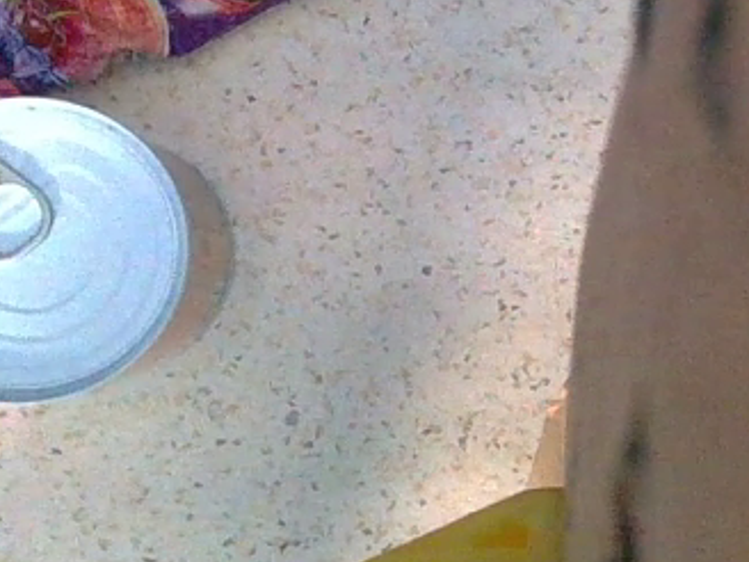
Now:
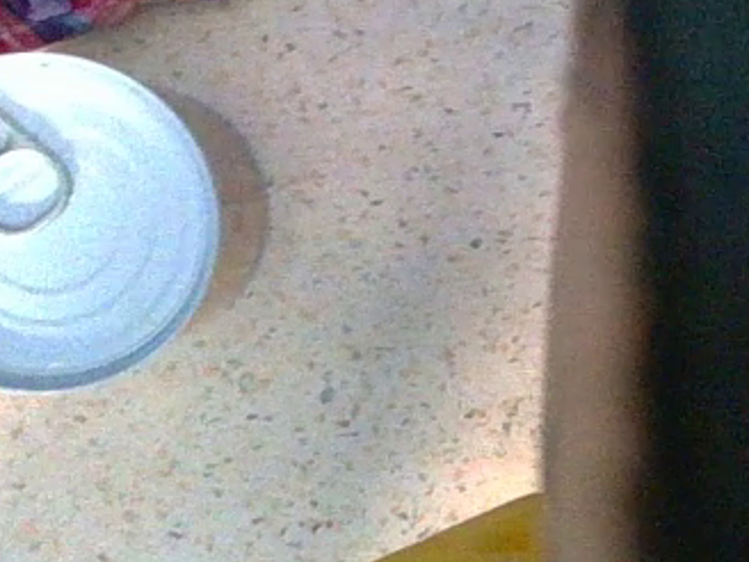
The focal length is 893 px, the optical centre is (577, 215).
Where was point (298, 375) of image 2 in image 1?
[263, 400]
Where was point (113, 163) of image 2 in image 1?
[92, 194]
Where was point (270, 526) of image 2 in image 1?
[240, 548]
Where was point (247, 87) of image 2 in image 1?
[212, 136]
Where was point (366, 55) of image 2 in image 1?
[320, 103]
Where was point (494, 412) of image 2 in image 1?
[450, 427]
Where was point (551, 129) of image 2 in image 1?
[492, 163]
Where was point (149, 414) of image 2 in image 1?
[122, 444]
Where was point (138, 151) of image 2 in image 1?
[114, 182]
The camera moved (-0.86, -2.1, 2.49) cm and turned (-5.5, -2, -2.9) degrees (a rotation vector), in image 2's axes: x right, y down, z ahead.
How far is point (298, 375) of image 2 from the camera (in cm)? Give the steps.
In image 1: (263, 400)
Lens distortion: small
Corrected for the turn = (263, 400) rotated by (5.5, 2, 2.9) degrees = (295, 296)
Shift in y = 296 - 375 = -79 px
Pixels from centre = 296 - 215 = 81 px
Depth = (focal length * move down - pixels from centre * move ahead) / shift = (893 * (-2.1) - 81 * 2.49) / (-79) = (-1875.3 - 201.69) / (-79) = -2076.99 / (-79) = 26.3 cm
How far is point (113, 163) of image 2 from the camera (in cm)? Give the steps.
In image 1: (92, 194)
Lens distortion: small
Corrected for the turn = (92, 194) rotated by (5.5, 2, 2.9) degrees = (132, 85)
Shift in y = 85 - 163 = -78 px
Pixels from centre = 85 - 215 = -130 px
Depth = (focal length * move down - pixels from centre * move ahead) / shift = (893 * (-2.1) - (-130) * 2.49) / (-78) = (-1875.3 - (-323.7)) / (-78) = -1551.6 / (-78) = 19.9 cm
